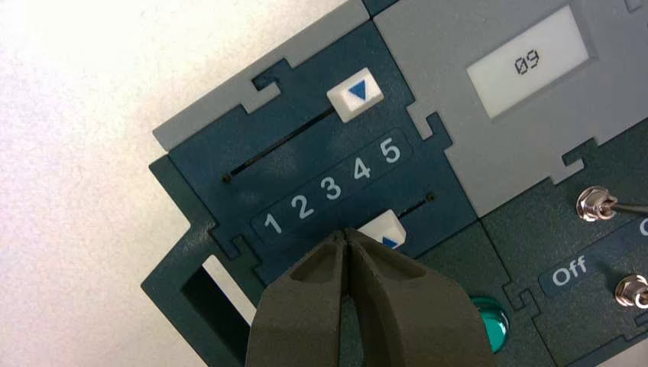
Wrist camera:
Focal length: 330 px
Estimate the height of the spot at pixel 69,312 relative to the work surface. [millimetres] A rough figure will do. around 0 mm
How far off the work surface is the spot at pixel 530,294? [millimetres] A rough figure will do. around 90 mm
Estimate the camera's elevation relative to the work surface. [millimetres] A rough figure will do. around 229 mm
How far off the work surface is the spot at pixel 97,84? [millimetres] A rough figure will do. around 0 mm
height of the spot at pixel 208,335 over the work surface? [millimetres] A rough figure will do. around 89 mm
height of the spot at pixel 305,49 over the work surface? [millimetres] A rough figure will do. around 89 mm
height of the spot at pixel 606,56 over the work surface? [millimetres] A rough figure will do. around 88 mm
